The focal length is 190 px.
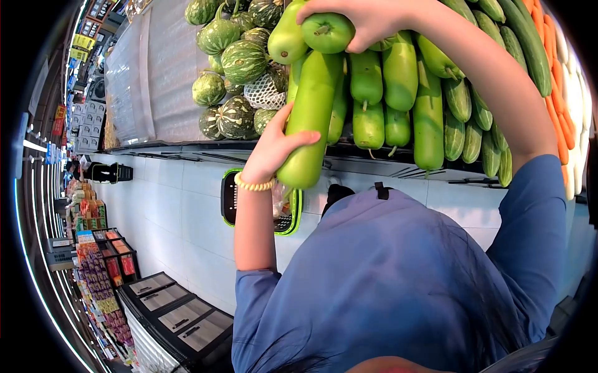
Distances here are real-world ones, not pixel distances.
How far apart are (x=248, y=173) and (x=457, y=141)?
401mm

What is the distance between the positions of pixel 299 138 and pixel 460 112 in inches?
12.27

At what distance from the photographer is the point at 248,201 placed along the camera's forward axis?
0.27 metres

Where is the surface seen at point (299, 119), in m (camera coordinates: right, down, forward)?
(-0.013, -0.090, 0.275)

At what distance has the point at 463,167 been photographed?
420mm

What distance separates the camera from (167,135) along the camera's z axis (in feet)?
2.26

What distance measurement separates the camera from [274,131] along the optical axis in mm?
264

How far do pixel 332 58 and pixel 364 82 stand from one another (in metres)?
0.07

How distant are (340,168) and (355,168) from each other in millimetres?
105

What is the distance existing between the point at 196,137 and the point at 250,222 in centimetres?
52.8

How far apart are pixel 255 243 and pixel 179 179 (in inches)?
82.89

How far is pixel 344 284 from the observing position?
18.9 centimetres

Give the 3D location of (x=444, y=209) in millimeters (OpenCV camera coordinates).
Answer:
(961, 204, 1096)

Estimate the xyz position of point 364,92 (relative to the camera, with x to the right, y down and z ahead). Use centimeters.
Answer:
(9.8, -15.5, 29.8)

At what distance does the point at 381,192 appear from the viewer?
420mm

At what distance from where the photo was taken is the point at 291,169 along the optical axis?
0.27m

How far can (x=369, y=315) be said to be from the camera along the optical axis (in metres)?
0.14

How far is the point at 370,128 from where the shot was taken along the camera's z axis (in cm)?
34.6
